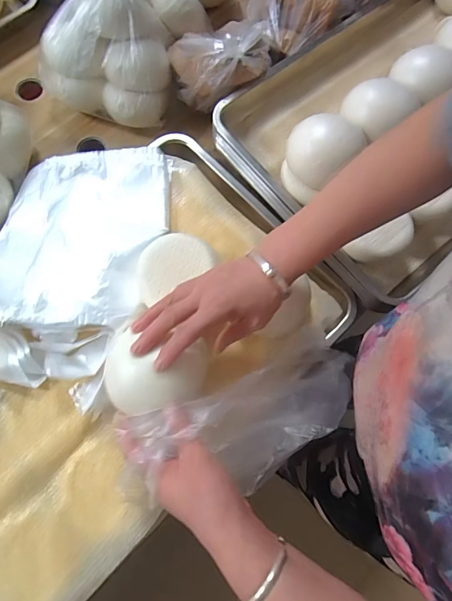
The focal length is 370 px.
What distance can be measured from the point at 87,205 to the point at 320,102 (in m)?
0.41

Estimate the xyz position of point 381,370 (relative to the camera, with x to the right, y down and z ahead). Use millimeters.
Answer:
(121, 53, 302)

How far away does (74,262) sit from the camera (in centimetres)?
48.1

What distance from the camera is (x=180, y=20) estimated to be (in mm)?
582

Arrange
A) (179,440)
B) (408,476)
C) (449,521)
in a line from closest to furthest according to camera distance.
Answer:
(449,521) → (408,476) → (179,440)

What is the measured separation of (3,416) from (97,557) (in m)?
0.19

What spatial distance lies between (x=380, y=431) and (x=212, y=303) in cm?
16.9

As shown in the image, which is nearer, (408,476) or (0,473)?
(408,476)

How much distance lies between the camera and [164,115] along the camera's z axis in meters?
0.59

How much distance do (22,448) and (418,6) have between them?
93.3 cm

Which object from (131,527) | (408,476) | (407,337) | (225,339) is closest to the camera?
(408,476)

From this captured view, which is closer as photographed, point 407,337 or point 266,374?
point 407,337

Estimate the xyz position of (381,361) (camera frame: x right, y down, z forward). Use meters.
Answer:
(0.125, 0.048, 0.310)

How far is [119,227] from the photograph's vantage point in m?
0.50

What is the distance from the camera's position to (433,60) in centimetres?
49.5

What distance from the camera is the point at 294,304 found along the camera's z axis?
460 mm

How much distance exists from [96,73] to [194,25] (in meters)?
0.19

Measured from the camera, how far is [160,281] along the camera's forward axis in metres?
0.44

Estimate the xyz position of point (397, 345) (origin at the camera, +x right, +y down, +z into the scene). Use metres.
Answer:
(0.129, 0.033, 0.292)

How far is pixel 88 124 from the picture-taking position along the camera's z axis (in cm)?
63.3

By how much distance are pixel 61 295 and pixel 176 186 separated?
0.722 ft

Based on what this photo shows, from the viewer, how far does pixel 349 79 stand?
62.3 cm

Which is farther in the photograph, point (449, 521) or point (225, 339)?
point (225, 339)
